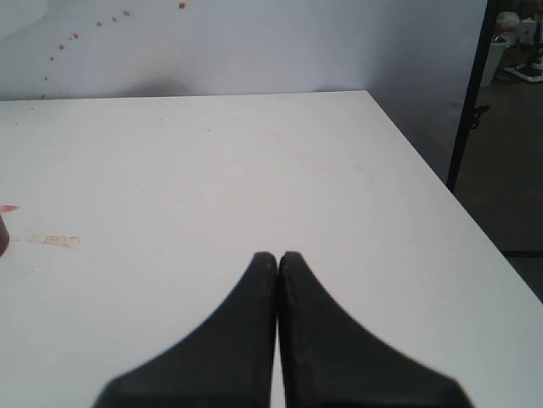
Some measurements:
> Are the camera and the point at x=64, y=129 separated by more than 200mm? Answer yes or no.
Yes
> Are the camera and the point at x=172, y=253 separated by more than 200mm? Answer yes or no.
Yes
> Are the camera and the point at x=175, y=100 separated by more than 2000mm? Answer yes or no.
No
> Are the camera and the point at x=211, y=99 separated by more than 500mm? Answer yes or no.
Yes
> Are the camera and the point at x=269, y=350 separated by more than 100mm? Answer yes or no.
No
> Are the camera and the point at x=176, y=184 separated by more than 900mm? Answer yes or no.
No
